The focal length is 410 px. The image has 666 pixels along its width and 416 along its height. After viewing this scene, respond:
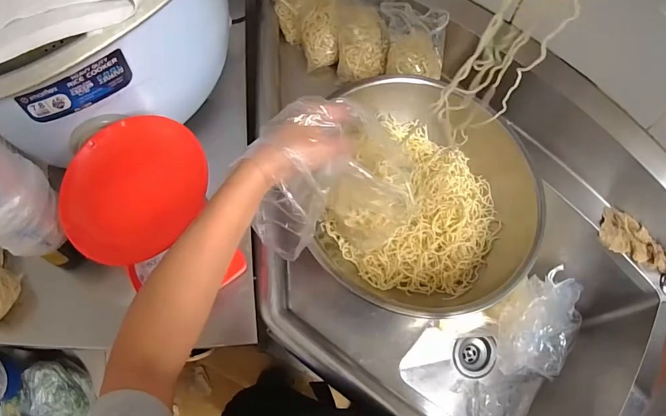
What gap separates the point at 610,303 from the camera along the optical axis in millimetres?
756

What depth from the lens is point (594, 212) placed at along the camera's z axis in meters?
0.67

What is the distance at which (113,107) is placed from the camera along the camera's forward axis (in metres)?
0.42

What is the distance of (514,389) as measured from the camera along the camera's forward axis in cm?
84.3

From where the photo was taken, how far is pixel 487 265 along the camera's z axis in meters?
0.57

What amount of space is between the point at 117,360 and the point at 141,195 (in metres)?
0.16

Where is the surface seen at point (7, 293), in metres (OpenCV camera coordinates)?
(-0.469, 0.119, 0.443)

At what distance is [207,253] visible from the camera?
303 mm

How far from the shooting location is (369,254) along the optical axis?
573 mm

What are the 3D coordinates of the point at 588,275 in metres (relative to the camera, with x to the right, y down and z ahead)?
(0.583, 0.144, 0.785)

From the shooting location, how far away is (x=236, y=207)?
32.1 centimetres

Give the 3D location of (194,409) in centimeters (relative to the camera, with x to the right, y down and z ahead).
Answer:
(-45.5, 67.5, 119.0)

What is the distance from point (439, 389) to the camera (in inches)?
34.39
